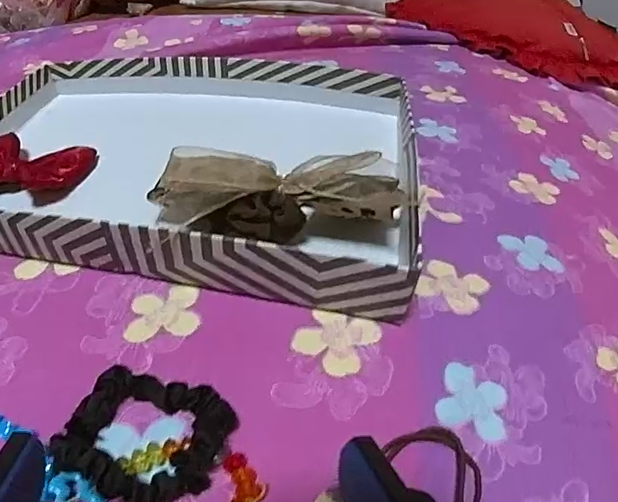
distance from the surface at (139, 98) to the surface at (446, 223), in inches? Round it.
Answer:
around 11 inches
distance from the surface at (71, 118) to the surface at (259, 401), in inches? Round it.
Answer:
around 12 inches
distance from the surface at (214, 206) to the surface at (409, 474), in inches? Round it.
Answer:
around 6 inches
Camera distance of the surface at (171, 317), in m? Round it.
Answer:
around 0.22 metres
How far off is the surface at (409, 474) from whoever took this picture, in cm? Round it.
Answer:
around 17 centimetres
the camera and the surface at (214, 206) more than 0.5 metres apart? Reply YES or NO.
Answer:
NO
